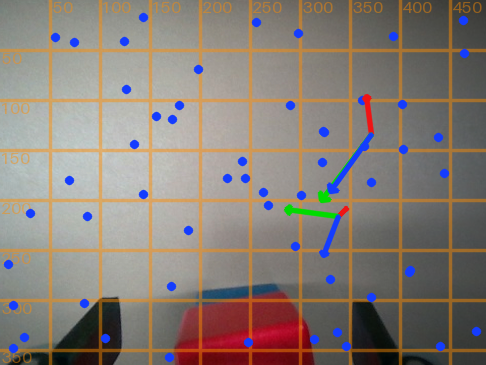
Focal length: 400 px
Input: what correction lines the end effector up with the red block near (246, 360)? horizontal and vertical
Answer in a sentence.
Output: The offset is 3 mm right and 9 mm down.
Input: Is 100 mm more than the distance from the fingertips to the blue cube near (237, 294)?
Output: Yes.
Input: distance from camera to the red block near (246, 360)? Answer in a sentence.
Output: The red block near (246, 360) sits about 144 mm away.
